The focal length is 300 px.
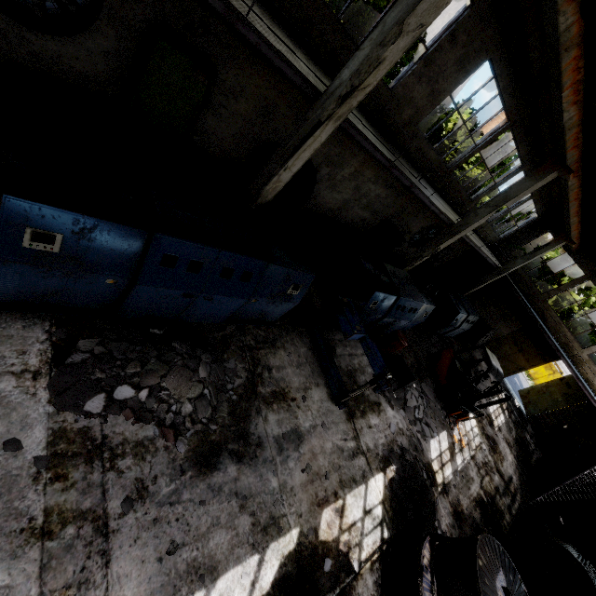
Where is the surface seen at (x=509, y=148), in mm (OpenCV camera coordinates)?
(19495, -13754, 27422)

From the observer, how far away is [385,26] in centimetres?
515

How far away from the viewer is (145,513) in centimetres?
396

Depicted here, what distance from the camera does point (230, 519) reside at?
15.2 ft

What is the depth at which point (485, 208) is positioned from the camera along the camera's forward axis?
11.8 metres

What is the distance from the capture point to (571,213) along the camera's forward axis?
46.7 feet

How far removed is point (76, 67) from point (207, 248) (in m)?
5.67

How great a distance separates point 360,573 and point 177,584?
3.70m

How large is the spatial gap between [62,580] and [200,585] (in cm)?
165

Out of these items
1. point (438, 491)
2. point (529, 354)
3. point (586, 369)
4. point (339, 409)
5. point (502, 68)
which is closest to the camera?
point (339, 409)

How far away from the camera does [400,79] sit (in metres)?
9.04

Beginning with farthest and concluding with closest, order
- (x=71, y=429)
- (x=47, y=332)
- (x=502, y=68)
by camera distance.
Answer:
1. (x=502, y=68)
2. (x=47, y=332)
3. (x=71, y=429)

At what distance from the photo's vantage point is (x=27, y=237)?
342cm

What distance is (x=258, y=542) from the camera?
4734mm

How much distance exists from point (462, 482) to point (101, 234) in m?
12.4

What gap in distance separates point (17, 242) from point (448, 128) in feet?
85.5

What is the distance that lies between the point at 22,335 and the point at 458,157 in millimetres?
15656

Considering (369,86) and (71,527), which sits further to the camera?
(369,86)

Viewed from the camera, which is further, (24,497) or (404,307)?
(404,307)

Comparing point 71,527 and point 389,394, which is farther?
point 389,394

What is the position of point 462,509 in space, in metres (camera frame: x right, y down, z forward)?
(5.10, 6.57, 9.24)

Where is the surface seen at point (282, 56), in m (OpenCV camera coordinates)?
(-0.27, -4.26, 5.26)

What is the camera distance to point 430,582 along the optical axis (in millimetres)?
5598
